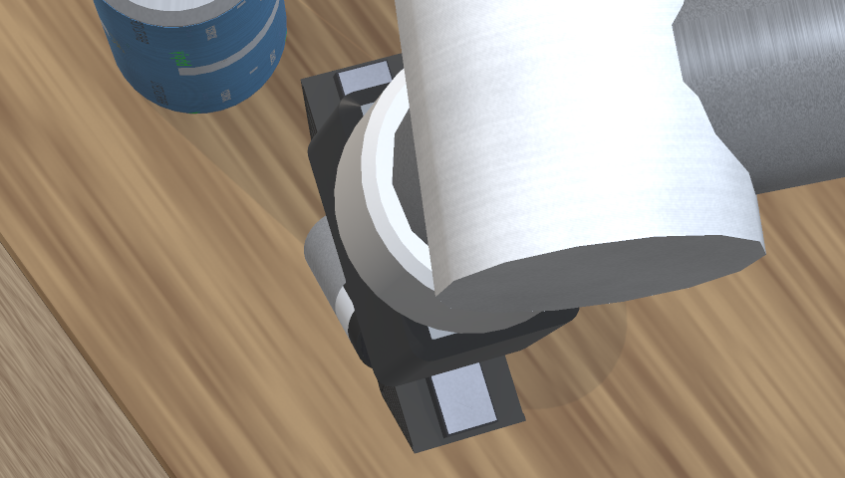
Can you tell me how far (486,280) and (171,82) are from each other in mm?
419

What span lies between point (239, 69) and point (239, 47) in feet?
0.083

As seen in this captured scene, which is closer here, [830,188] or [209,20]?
[209,20]

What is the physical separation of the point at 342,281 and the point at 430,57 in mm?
252

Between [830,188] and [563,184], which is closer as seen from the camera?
[563,184]

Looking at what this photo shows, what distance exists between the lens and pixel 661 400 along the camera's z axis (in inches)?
39.54

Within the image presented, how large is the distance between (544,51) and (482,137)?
2.2 cm

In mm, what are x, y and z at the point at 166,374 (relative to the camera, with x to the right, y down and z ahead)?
(-93, 49, 1005)

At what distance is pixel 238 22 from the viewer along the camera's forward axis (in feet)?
3.054

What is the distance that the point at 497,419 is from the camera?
2.504 ft

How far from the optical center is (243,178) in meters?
1.020

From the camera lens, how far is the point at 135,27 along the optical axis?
3.019 feet

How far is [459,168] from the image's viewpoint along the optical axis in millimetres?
573

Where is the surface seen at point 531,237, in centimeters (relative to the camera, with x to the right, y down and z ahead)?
(2.2, 0.0, 56.0)

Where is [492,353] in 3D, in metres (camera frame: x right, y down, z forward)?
(0.019, 0.031, 0.740)

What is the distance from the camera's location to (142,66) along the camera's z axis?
0.971 m

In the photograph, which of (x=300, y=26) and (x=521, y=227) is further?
(x=300, y=26)

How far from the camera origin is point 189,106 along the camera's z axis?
1.010 m

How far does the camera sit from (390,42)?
1.032m

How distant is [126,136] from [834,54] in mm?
496

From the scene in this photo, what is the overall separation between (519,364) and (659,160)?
1.475ft

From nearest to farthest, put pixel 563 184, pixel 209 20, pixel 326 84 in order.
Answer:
pixel 563 184
pixel 326 84
pixel 209 20

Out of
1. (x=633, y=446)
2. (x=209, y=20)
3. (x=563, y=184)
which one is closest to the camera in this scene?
(x=563, y=184)
